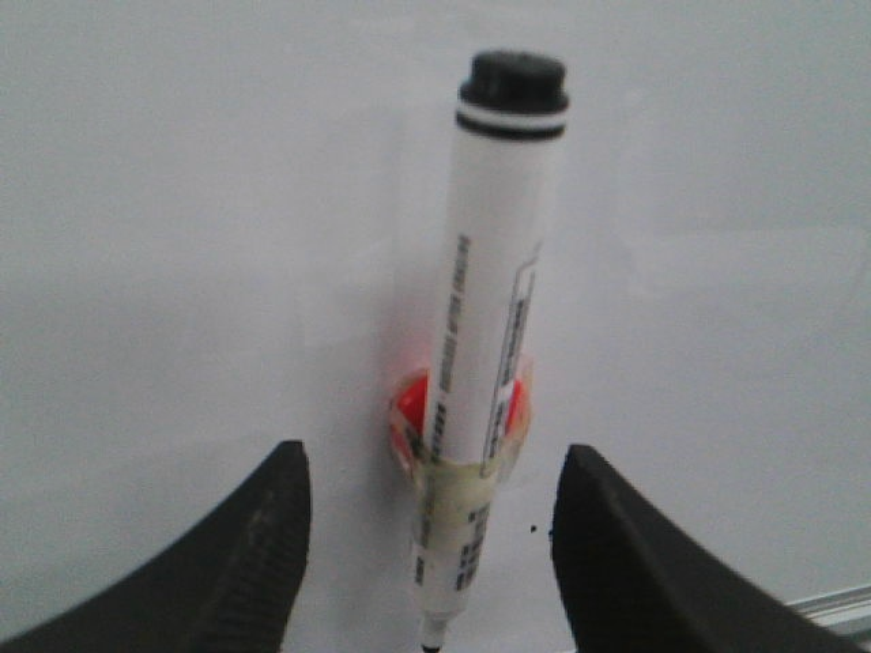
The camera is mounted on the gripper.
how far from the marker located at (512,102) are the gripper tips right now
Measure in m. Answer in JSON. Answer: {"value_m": 0.066}
